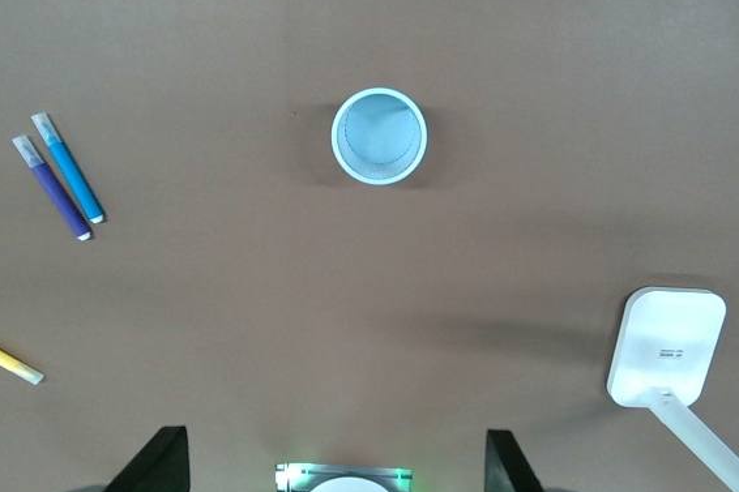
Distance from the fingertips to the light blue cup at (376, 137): 448 mm.
